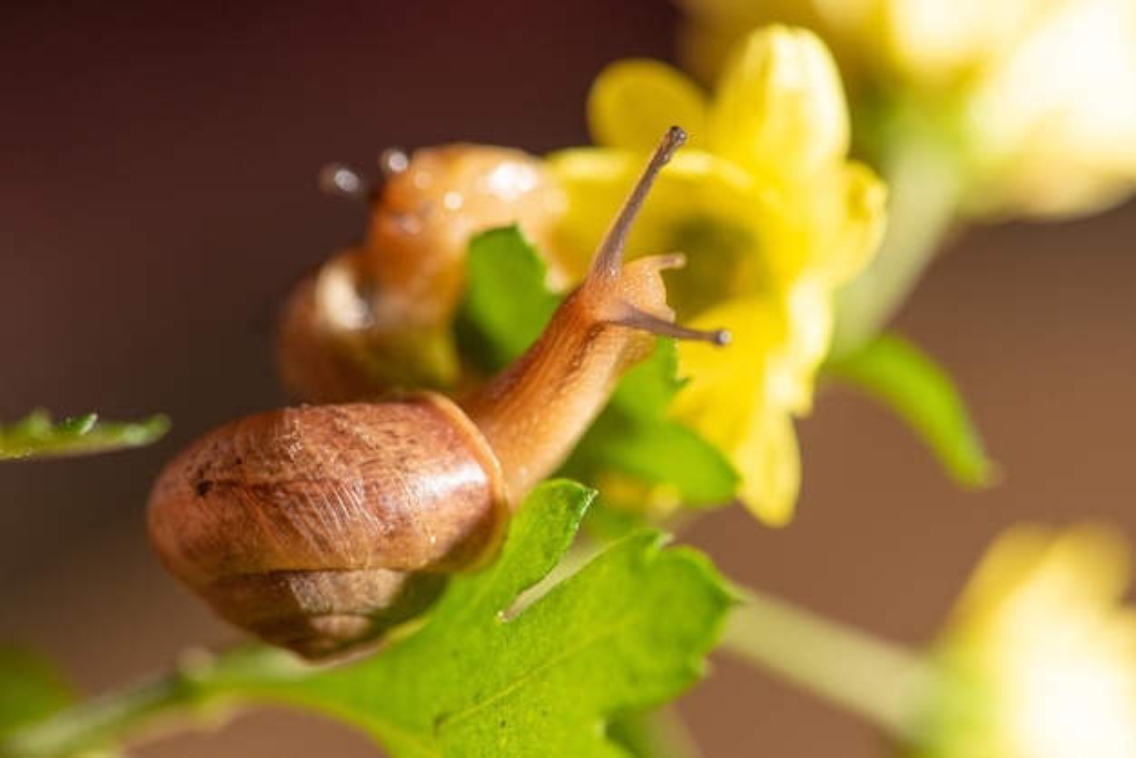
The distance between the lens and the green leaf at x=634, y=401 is 9 cm.
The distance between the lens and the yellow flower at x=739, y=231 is 9 cm.
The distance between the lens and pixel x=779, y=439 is 9 cm.
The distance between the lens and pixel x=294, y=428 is 8 cm.
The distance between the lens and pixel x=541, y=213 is 9 cm.
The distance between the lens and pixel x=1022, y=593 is 13 cm.
